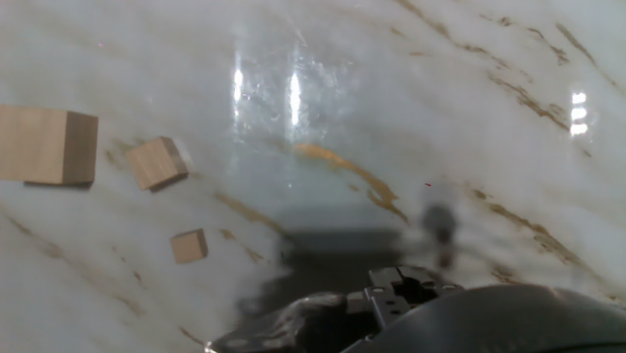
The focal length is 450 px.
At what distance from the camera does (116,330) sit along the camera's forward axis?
1.159 feet

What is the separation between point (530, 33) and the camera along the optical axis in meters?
0.364

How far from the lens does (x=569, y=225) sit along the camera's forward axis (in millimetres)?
371

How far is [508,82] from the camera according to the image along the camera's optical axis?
0.364 metres

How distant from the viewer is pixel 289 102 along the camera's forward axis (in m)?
0.356

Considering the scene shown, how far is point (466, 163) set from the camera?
364 mm

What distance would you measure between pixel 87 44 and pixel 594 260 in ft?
1.459

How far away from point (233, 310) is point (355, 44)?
0.234 m

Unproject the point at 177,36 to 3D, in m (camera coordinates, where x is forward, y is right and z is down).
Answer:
(0.350, -0.105, -0.109)

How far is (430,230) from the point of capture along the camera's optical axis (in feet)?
1.197

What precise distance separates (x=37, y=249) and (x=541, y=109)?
0.416 m

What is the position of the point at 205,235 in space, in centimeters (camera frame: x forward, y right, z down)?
(35.5, -8.5, 4.7)

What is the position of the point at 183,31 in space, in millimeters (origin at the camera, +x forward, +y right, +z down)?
(350, -101, -113)

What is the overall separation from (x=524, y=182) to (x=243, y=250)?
0.777 feet

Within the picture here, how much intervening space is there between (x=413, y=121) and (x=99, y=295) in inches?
11.15

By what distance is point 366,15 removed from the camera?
1.171 feet

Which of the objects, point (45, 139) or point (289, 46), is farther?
point (289, 46)

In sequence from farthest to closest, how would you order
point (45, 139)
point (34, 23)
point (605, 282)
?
1. point (605, 282)
2. point (34, 23)
3. point (45, 139)

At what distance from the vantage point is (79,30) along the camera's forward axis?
0.346 m

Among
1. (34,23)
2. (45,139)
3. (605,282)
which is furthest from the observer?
(605,282)

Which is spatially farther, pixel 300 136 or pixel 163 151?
pixel 300 136

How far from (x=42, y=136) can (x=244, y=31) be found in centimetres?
16.1
